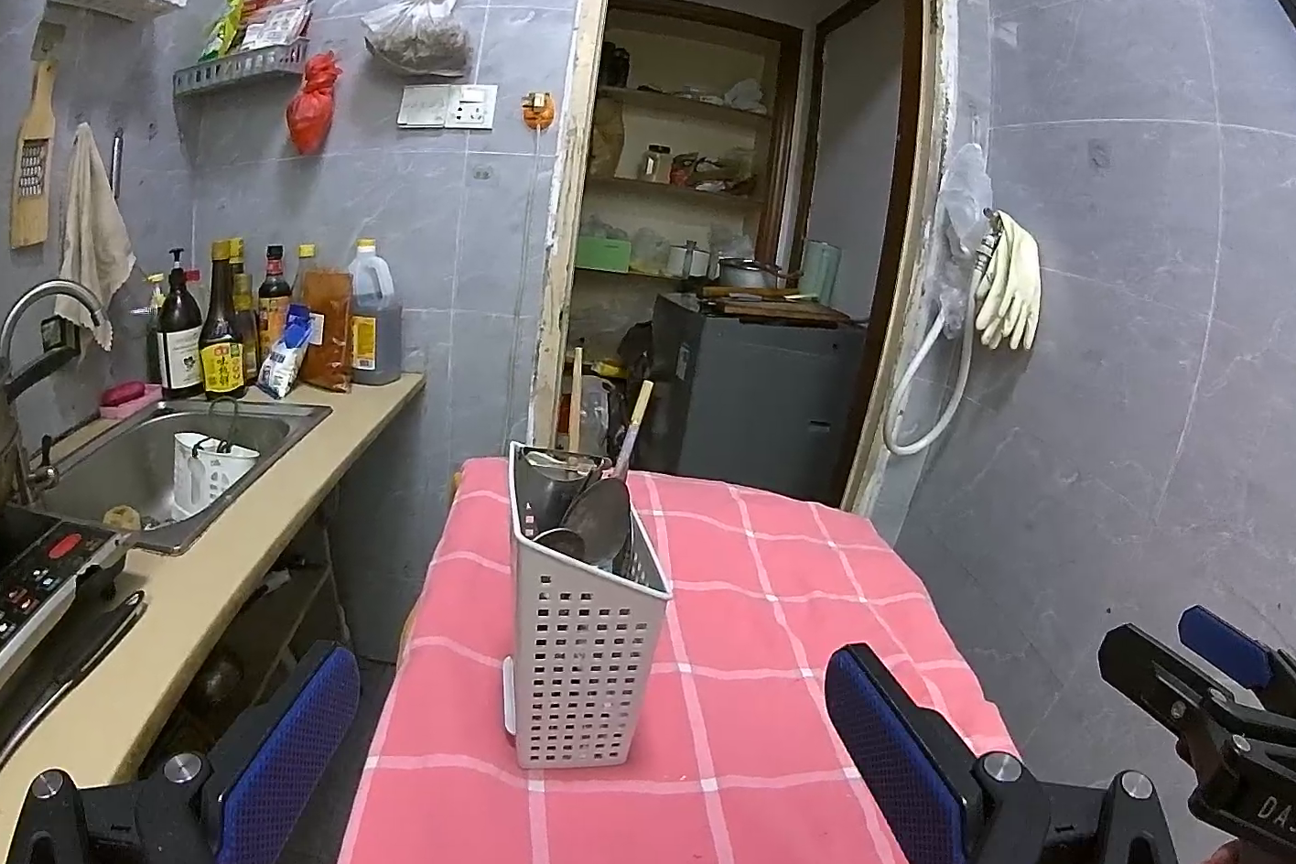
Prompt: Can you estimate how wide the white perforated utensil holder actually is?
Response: ~7.2 centimeters

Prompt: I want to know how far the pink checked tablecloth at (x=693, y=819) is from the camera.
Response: ~29.0 centimeters

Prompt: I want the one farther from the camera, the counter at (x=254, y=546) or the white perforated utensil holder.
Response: the counter

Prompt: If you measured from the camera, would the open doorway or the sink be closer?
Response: the sink

